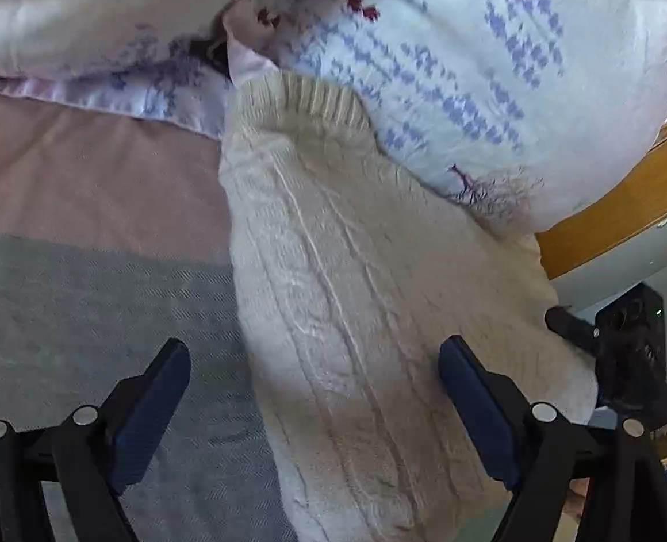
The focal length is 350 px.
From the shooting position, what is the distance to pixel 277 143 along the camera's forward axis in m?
0.143

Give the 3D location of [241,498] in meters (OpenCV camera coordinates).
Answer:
(-0.034, 0.088, 0.111)

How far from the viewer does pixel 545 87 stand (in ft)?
0.554

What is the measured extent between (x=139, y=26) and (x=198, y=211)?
90 mm

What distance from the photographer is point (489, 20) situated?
5.48 inches

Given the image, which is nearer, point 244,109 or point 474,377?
point 474,377

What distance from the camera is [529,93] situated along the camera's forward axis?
0.175 m

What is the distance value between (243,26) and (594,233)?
168.9 centimetres

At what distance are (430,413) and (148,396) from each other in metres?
0.086

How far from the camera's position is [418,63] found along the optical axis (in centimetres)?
16.7

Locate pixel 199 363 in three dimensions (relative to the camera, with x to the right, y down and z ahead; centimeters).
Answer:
(-5.0, 3.6, 12.4)

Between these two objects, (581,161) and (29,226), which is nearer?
(29,226)

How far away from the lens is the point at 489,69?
16.5 cm

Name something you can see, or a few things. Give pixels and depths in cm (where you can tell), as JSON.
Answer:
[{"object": "wooden headboard", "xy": [664, 185]}, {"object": "pastel checked blanket", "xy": [30, 289], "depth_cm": 8.8}, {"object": "cream cable-knit sweater", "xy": [352, 289]}]

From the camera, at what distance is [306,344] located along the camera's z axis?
11.1cm

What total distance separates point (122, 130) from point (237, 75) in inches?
2.56

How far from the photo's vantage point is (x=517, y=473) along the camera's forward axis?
6.3 cm

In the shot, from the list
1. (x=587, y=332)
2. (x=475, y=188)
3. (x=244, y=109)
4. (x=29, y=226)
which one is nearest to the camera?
(x=29, y=226)
